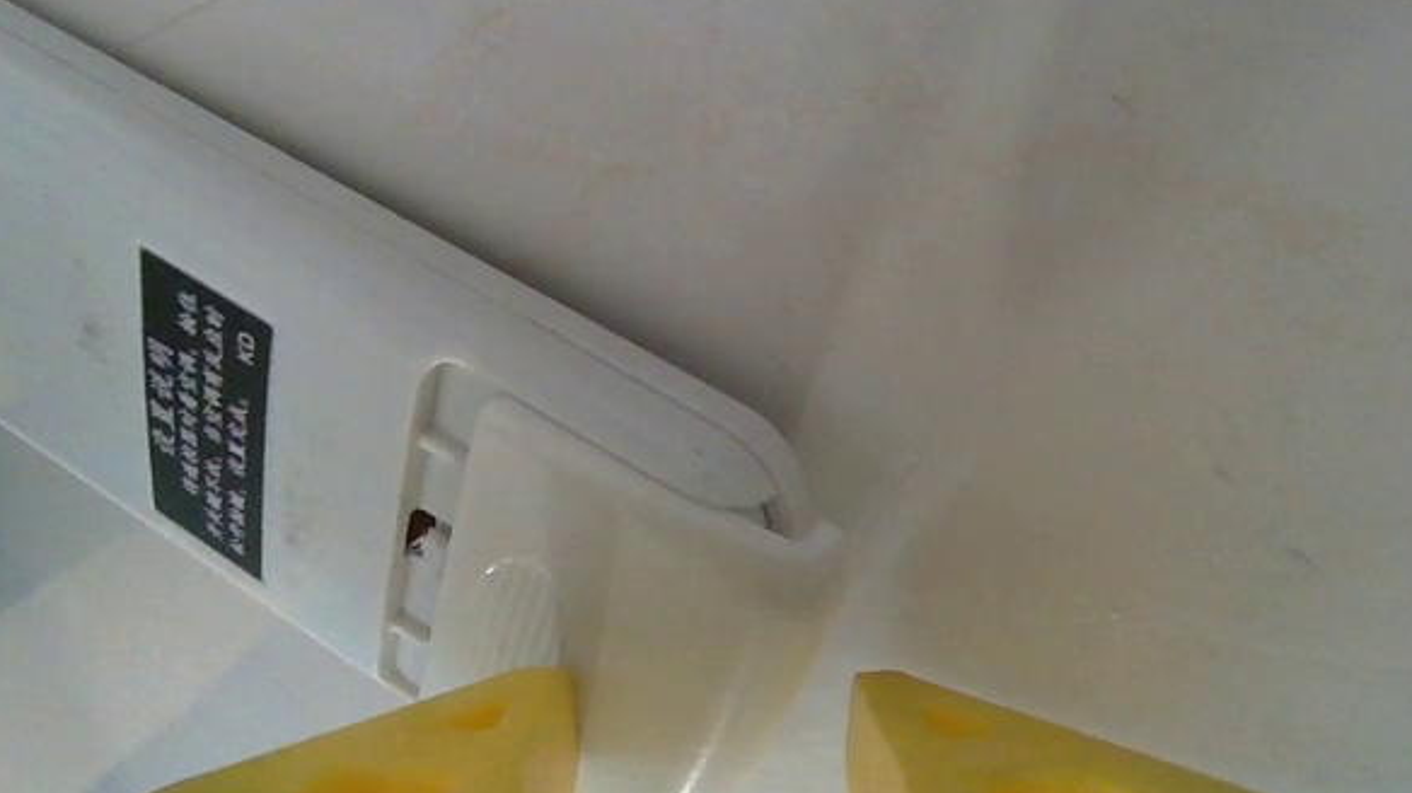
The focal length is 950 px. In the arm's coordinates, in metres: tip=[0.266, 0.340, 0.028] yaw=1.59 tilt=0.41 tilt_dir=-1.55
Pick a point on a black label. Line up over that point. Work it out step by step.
Black label: at (204, 344)
Spot straight below the gripper: (715, 714)
Offset right in the image ≈ -0.051 m
Offset up in the image ≈ 0.033 m
Image right, in the arm's axes = (cos(yaw), sin(yaw)) = (cos(1.59), sin(1.59)) = (-0.019, 1.000)
Image up, in the arm's axes = (-sin(yaw), cos(yaw)) = (-1.000, -0.019)
Move = offset right × image right + offset up × image up = -0.051 × (-0.019, 1.000) + 0.033 × (-1.000, -0.019) = (-0.032, -0.052) m
Target = tip + move = (0.266, 0.340) + (-0.032, -0.052) = (0.234, 0.288) m
Distance to move = √((-0.032)² + (-0.052)²) = 0.061 m
Already lined up (within 0.02 m)? 0.061 ≥ 0.02, so no
